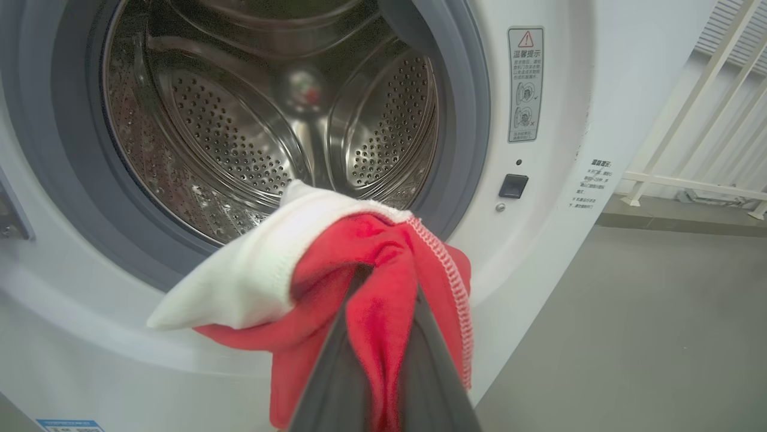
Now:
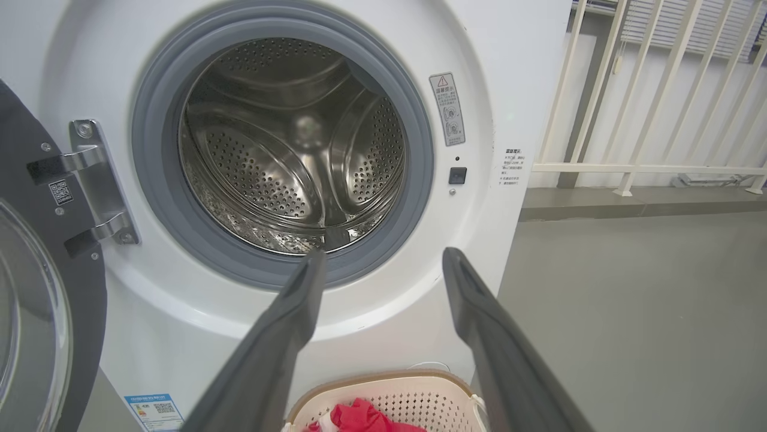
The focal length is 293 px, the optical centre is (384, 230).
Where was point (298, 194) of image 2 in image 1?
[285, 168]
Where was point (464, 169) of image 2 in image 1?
[524, 178]
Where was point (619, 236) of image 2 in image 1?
[623, 249]
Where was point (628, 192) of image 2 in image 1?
[636, 201]
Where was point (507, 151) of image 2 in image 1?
[593, 162]
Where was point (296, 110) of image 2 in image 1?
[291, 60]
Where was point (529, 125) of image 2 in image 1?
[633, 128]
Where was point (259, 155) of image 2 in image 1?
[238, 113]
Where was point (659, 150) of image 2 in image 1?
[676, 162]
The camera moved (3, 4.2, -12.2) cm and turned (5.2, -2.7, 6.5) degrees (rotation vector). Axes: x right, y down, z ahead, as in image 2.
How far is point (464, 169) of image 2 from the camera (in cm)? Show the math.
Same point in image 1: (524, 178)
Lens distortion: small
Without the rotation = (524, 178) rotated by (-5.2, 2.7, -6.5) degrees = (534, 188)
Shift in x = 534 - 464 = 70 px
Pixels from centre = 534 - 384 = 150 px
Depth = (focal length * move right - pixels from centre * move ahead) / shift = (293 * 3 - 150 * (-12.2)) / 70 = (879 - (-1830)) / 70 = 2709 / 70 = 38.7 cm
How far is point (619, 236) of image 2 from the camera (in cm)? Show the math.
Same point in image 1: (623, 249)
Lens distortion: small
Without the rotation = (623, 249) rotated by (-5.2, 2.7, -6.5) degrees = (651, 248)
Shift in x = 651 - 619 = 32 px
Pixels from centre = 651 - 384 = 267 px
Depth = (focal length * move right - pixels from centre * move ahead) / shift = (293 * 3 - 267 * (-12.2)) / 32 = (879 - (-3257.4)) / 32 = 4136.4 / 32 = 129.3 cm
